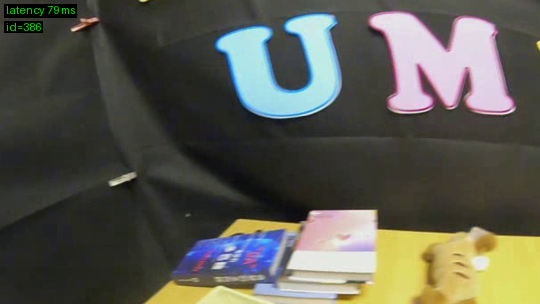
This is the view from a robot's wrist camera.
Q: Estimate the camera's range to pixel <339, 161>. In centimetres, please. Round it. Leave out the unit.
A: 80
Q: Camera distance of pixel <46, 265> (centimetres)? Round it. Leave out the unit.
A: 64
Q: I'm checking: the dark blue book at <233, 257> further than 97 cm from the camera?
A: Nope.
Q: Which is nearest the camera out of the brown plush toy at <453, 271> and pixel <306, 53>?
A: brown plush toy at <453, 271>
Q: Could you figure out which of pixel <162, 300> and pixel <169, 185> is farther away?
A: pixel <169, 185>
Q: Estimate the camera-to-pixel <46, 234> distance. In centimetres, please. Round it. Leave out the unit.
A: 68
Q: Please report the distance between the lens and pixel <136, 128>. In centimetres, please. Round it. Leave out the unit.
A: 100
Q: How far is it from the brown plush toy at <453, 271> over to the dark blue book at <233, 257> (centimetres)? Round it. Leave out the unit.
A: 46
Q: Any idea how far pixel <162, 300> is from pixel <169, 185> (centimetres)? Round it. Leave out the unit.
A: 57
